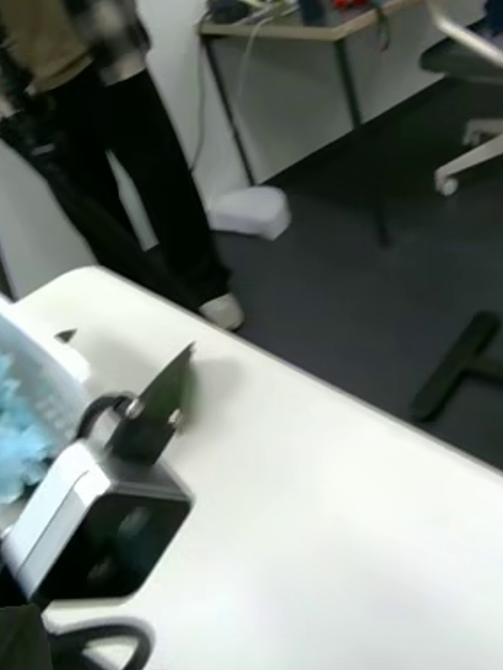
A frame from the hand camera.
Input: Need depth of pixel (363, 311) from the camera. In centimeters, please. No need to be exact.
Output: 197
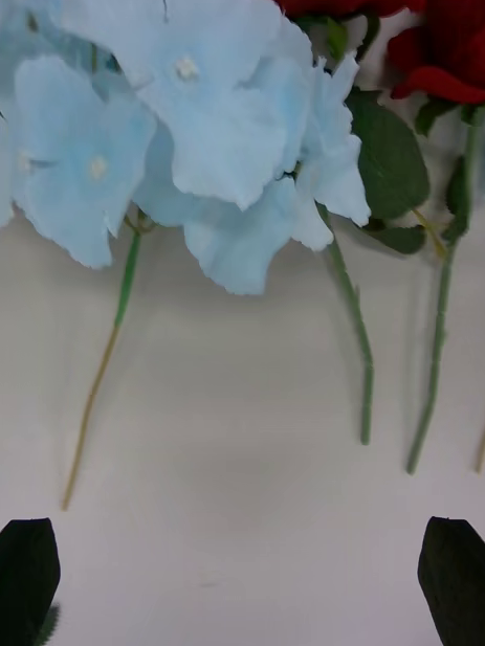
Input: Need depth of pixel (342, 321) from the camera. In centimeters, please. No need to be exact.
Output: 26
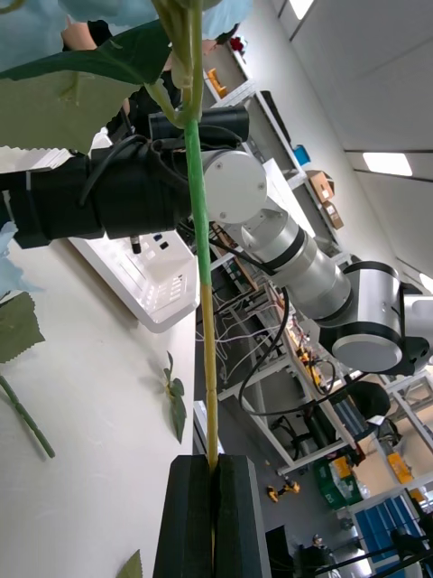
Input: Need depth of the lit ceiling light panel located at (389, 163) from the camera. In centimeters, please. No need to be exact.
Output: 465
